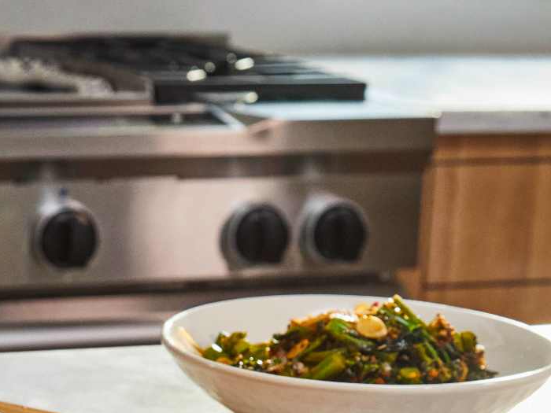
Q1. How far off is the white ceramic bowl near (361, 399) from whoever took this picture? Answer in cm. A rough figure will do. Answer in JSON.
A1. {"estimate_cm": 113}

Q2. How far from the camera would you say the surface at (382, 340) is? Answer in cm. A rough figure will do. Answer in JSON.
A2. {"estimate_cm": 119}

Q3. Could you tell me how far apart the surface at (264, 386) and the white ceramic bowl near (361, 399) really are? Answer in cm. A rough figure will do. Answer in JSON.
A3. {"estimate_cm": 5}

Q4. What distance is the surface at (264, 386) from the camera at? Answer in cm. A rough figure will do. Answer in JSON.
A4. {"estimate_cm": 115}

